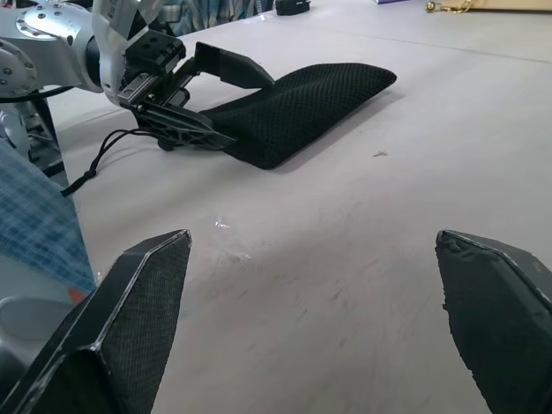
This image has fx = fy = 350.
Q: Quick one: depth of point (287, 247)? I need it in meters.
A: ~0.173 meters
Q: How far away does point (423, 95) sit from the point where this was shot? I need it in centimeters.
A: ~27.0 centimeters
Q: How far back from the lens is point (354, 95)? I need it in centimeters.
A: ~26.2 centimeters
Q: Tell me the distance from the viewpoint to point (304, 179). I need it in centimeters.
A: ~21.5 centimeters
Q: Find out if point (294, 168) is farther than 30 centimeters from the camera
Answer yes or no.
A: no
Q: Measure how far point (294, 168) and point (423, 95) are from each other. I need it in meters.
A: ~0.128 meters
